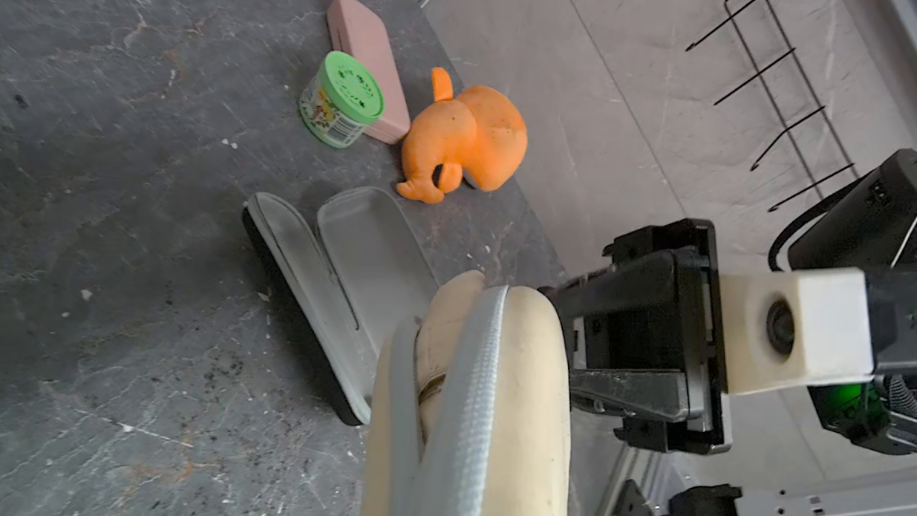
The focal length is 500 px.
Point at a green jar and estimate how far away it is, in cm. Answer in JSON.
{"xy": [342, 100], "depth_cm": 45.5}
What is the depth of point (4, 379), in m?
0.25
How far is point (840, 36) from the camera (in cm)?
59.2
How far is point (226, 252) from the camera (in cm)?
36.8
